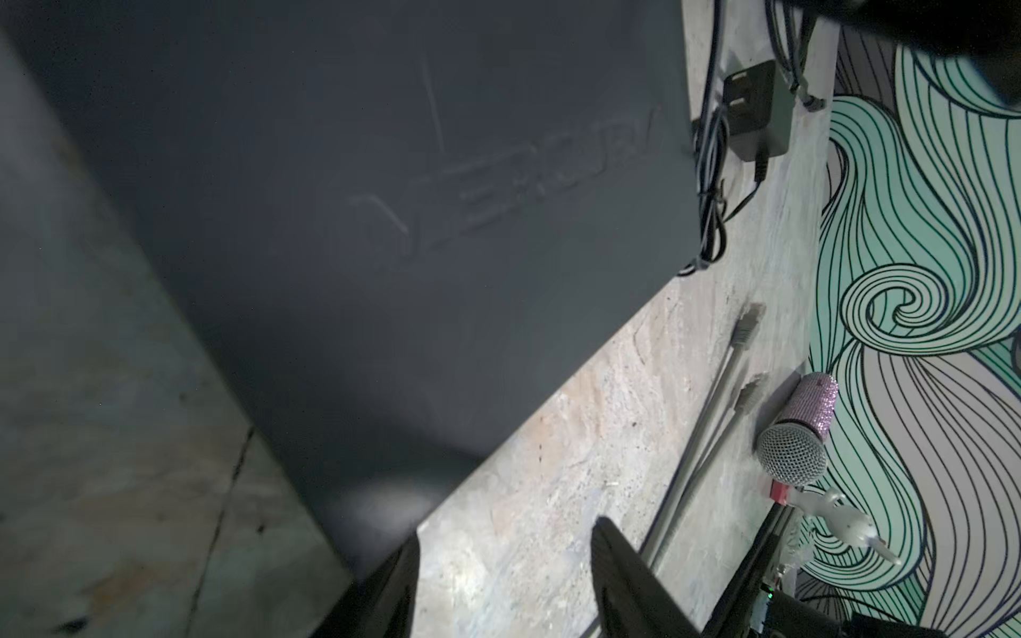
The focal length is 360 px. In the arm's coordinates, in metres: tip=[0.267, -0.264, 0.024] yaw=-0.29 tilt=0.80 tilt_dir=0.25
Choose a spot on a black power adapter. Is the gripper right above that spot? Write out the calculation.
Black power adapter: at (758, 116)
Going straight down, the gripper lands at: (459, 505)
Offset right in the image ≈ 0.184 m
Offset up in the image ≈ 0.151 m
Image right, in the arm's axes = (cos(yaw), sin(yaw)) = (cos(-0.29), sin(-0.29)) = (0.958, -0.286)
Image up, in the arm's axes = (-sin(yaw), cos(yaw)) = (0.286, 0.958)
Move = offset right × image right + offset up × image up = 0.184 × (0.958, -0.286) + 0.151 × (0.286, 0.958) = (0.219, 0.092) m
New position = tip + move = (0.267, -0.264) + (0.219, 0.092) = (0.486, -0.172) m
Length of the move = √(0.219² + 0.092²) = 0.238 m
Lined up (within 0.02 m)? 0.238 ≥ 0.02, so no
